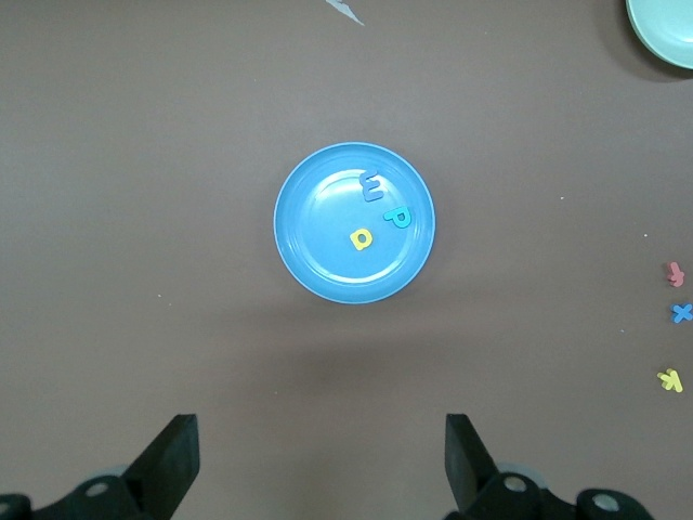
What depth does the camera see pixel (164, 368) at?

567 mm from the camera.

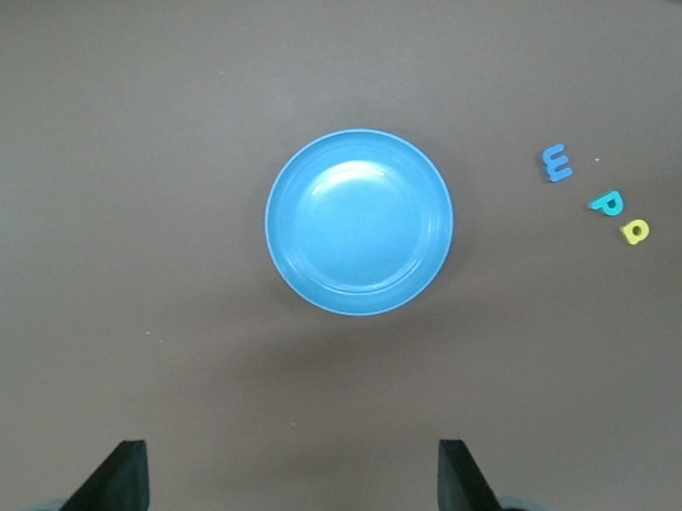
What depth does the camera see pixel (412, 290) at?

538 mm from the camera.

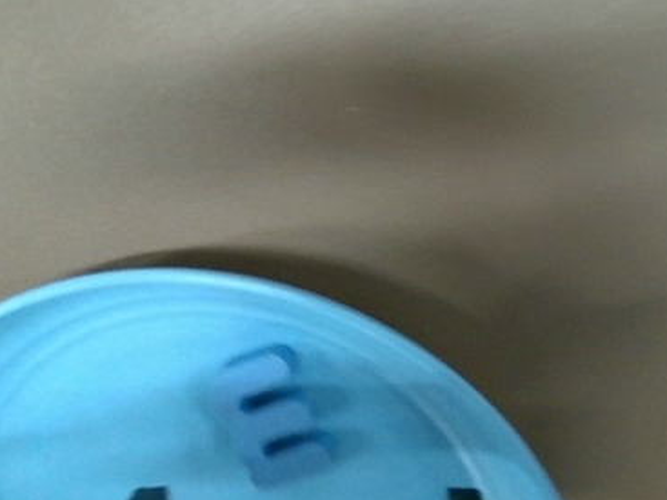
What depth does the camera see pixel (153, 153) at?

178 mm from the camera.

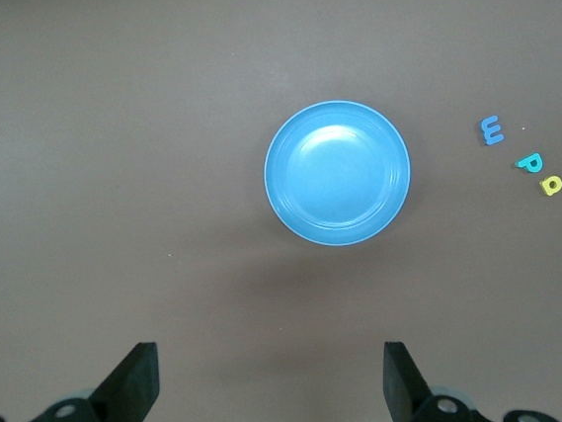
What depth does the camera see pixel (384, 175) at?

527 mm from the camera.

